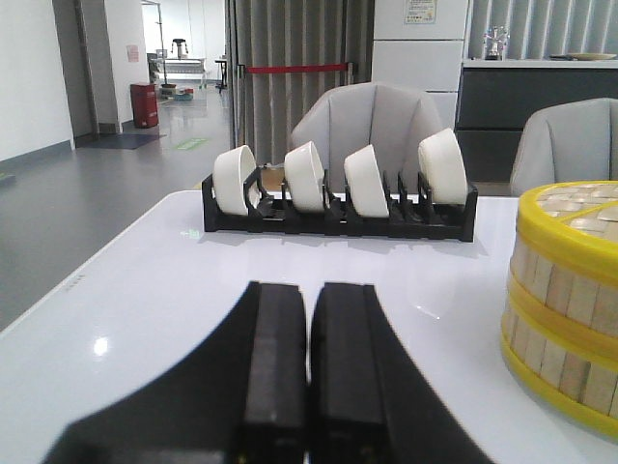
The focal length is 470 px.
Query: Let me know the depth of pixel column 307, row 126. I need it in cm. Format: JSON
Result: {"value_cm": 156.5}
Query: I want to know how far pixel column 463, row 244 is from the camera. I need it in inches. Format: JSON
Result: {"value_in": 27.4}
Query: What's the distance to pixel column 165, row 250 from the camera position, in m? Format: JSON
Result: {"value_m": 0.666}
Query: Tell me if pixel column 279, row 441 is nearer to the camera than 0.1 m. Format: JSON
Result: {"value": true}
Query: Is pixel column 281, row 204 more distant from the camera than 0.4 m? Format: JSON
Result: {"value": true}
